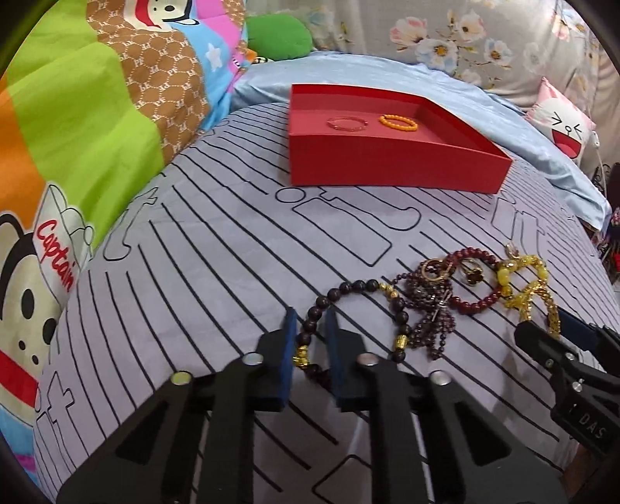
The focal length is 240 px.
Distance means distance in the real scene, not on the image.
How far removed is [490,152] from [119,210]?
423 mm

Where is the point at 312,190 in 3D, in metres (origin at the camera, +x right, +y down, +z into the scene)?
(0.003, -0.053, 0.200)

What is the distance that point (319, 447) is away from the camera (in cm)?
8.4

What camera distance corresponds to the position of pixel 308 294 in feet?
0.452

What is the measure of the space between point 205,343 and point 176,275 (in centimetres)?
5.3

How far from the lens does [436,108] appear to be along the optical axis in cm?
29.9

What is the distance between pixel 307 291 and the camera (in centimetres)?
13.9

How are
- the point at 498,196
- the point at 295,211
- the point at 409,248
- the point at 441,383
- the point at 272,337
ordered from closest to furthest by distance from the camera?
the point at 441,383 → the point at 272,337 → the point at 409,248 → the point at 295,211 → the point at 498,196

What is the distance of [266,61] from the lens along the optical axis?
2.263 feet

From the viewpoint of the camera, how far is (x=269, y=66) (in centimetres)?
56.4

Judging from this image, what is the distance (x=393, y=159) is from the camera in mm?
183

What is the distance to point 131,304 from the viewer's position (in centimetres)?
12.5

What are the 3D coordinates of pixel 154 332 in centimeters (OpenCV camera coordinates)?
(-9.4, 4.9, 11.5)

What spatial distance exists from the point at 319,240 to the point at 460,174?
6.35 inches

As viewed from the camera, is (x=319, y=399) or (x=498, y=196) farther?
(x=498, y=196)

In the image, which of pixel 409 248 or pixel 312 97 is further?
pixel 312 97

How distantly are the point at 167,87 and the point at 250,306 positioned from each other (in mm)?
313
